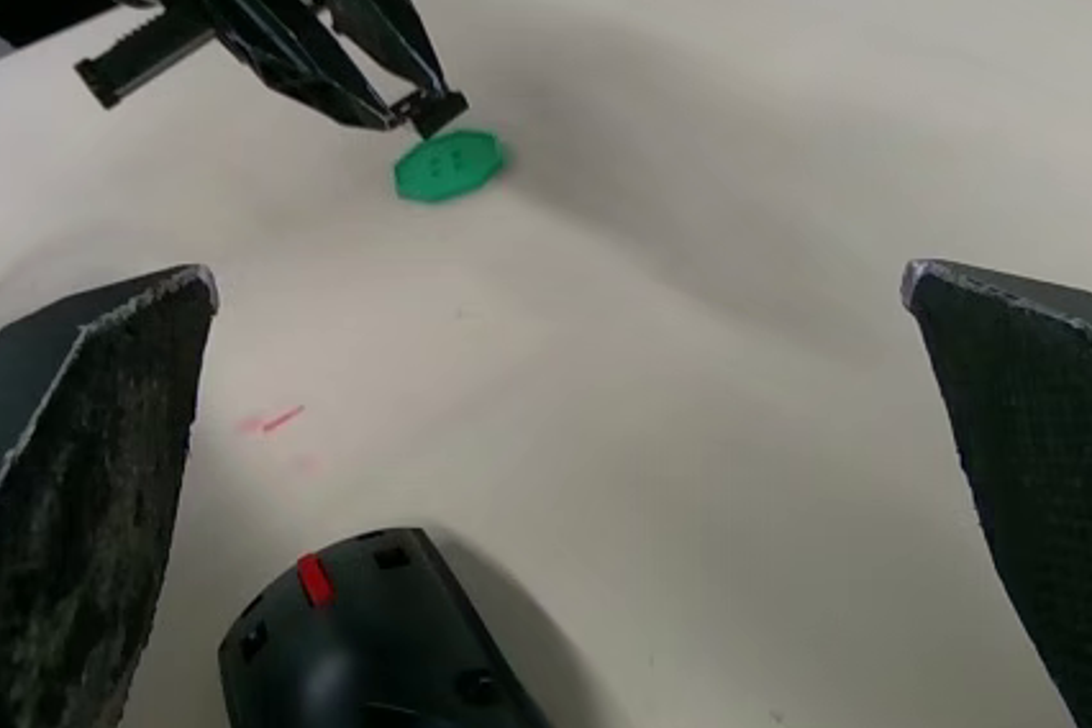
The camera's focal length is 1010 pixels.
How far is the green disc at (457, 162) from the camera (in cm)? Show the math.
Physical size ≈ 4.7 cm
Edge pixels: (393, 184), (503, 147)
Apparent size = √((503 - 393)² + (184 - 147)²) = 116 px
Distance from the camera = focal length × physical size / apparent size = 1010 × 4.7 / 116 = 40.9 cm
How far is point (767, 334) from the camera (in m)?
0.29
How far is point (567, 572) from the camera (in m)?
0.25
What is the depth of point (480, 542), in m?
0.26
